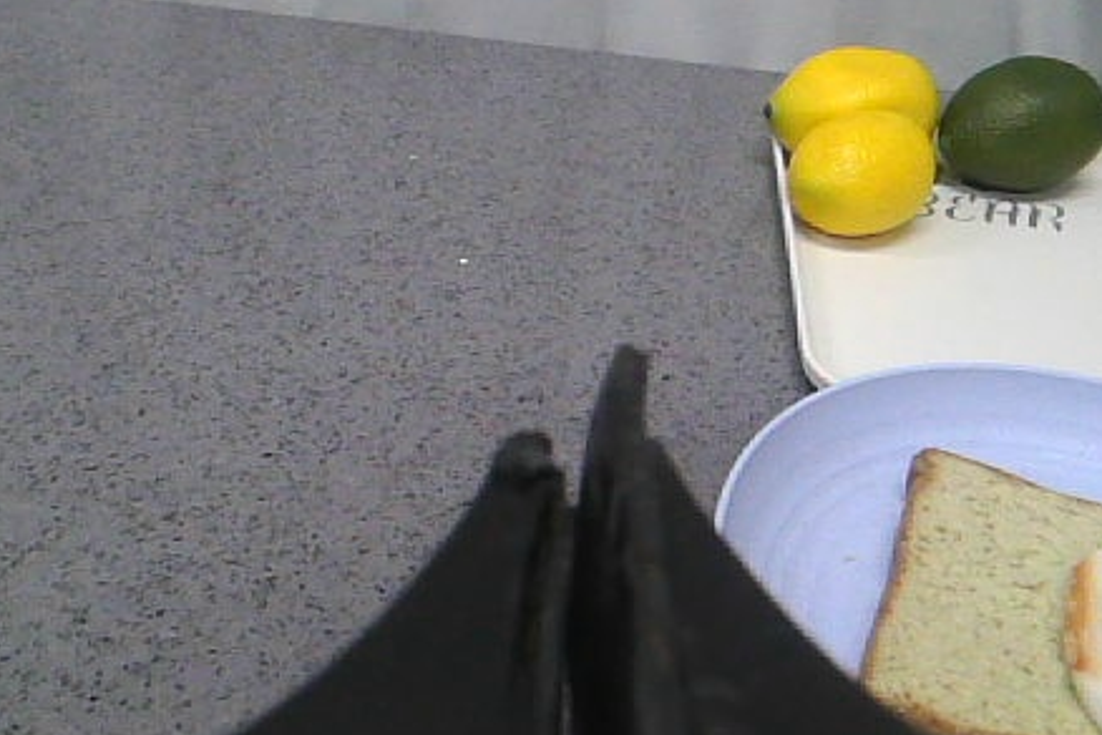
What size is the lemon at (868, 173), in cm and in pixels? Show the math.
True size: about 6.6 cm
Edges: (788, 173), (934, 173)
Size in pixels = 934 - 788 = 146 px
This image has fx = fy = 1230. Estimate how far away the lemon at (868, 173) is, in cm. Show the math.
Distance from the camera = focal length * true size / size in pixels = 1230 * 6.6 / 146 = 55.6 cm
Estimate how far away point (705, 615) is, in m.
0.085
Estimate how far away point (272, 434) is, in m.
0.413
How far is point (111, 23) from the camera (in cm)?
73.2
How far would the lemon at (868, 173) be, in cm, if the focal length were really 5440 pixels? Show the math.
Distance from the camera = focal length * true size / size in pixels = 5440 * 6.6 / 146 = 245.9 cm
